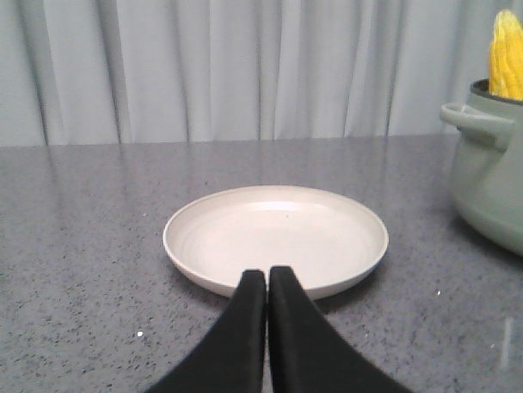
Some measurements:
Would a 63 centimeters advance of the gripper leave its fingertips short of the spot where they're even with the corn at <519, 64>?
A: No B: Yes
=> A: No
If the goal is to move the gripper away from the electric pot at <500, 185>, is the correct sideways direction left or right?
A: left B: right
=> A: left
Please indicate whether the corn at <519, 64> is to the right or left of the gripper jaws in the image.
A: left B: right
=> B: right
